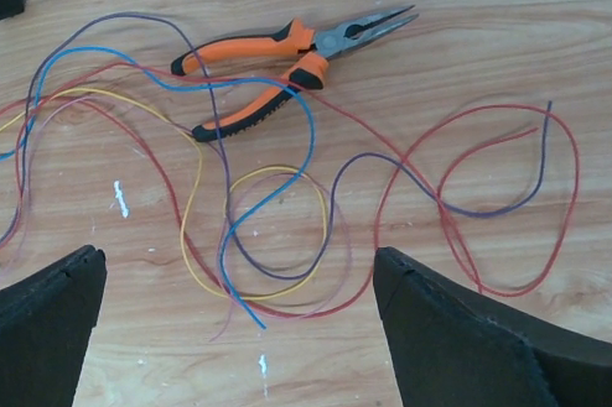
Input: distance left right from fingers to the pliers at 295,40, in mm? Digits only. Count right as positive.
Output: 41
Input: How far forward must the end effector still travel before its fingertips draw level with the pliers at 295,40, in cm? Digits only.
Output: 19.0
